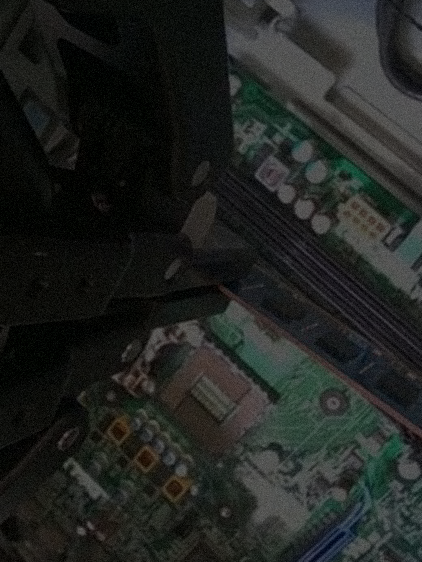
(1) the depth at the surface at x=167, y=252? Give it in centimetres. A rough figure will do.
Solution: Roughly 12 centimetres.
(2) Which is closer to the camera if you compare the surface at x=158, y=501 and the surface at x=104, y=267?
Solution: The surface at x=104, y=267.
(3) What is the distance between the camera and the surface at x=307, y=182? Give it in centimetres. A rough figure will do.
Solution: Roughly 25 centimetres.
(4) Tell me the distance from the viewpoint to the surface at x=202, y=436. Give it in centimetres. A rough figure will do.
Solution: Roughly 29 centimetres.
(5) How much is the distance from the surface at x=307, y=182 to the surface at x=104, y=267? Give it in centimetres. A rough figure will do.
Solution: Roughly 17 centimetres.
